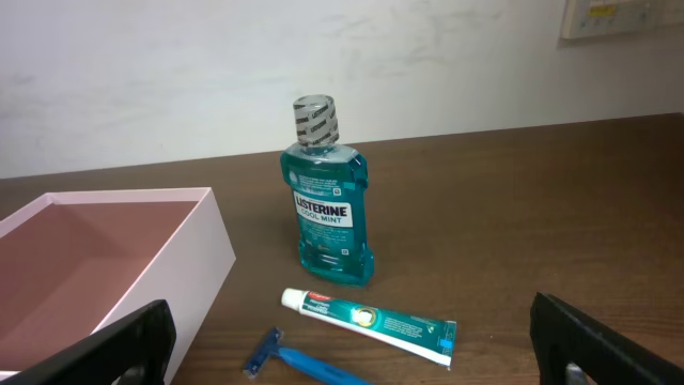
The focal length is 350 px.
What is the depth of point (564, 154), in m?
0.499
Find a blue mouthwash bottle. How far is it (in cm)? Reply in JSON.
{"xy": [324, 166], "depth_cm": 26.2}
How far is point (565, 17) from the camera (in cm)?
50.2
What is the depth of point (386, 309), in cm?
30.2
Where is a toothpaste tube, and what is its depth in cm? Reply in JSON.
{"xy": [423, 336], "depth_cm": 26.1}
